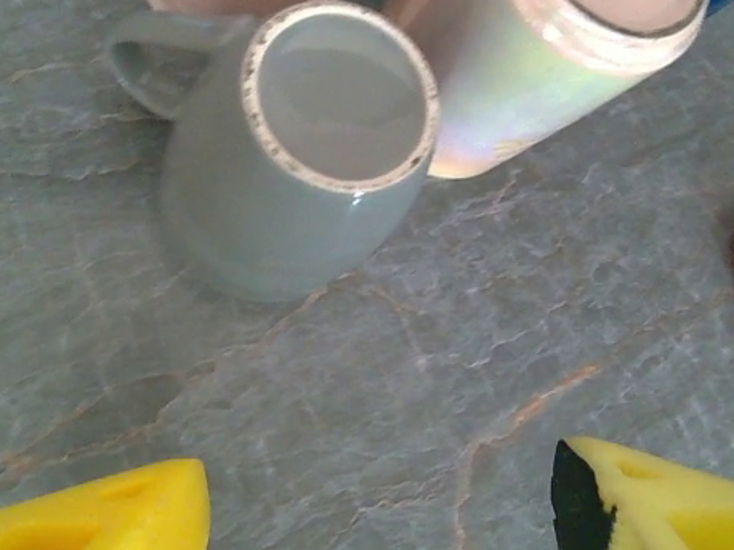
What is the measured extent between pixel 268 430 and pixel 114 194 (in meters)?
0.104

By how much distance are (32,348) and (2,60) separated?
0.106 m

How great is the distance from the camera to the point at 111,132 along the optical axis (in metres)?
0.234

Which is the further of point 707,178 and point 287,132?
point 707,178

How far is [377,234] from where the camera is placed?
17.8 centimetres

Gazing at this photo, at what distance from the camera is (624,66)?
0.177 meters

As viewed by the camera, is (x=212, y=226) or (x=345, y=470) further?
(x=345, y=470)

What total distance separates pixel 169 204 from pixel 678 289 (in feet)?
0.822

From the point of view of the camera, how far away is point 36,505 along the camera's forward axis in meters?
0.073

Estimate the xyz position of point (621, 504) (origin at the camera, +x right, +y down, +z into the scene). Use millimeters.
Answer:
(27, 24, 67)

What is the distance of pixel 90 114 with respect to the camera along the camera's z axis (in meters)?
0.233

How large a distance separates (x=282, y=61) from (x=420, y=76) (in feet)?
0.121

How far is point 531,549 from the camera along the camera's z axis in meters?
0.267

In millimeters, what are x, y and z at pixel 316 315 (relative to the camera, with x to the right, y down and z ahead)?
(-20, 16, 251)

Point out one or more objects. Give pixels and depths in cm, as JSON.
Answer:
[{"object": "pearly cream mug", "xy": [539, 13], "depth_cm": 16.7}, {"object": "plain grey ceramic mug", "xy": [290, 173], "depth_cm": 14.8}]

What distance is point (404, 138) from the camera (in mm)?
160

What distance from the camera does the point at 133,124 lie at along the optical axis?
0.779ft

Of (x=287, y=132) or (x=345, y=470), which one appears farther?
(x=345, y=470)
